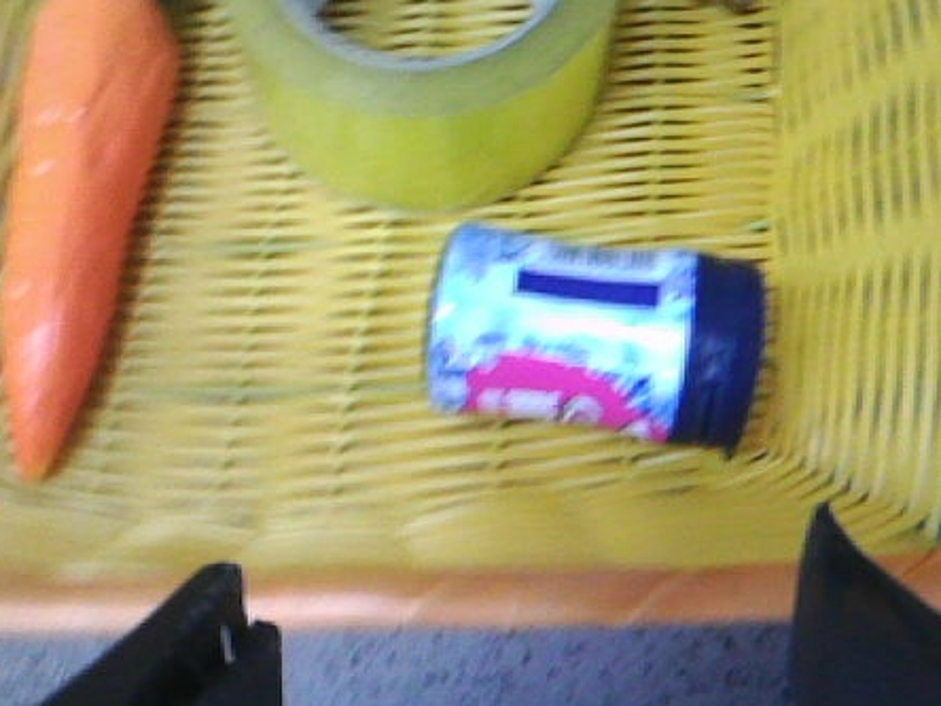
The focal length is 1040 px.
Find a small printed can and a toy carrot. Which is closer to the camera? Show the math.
Small printed can: pixel (594, 333), depth ≈ 24.3 cm
Toy carrot: pixel (77, 181), depth ≈ 28.4 cm
Compare the depths: 24.3 < 28.4
Closer: small printed can
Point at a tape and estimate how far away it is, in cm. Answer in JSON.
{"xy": [424, 20], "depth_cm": 34.0}
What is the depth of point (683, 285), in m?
0.245
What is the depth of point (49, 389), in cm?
27.2
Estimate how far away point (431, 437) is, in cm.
28.3
